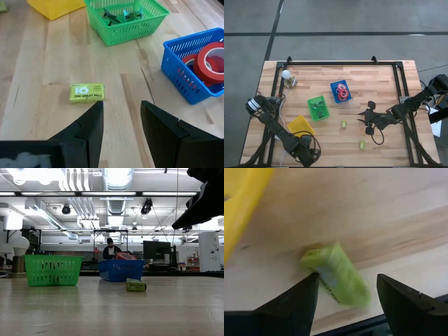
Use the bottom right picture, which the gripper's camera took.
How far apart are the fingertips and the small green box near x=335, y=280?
0.4 in.
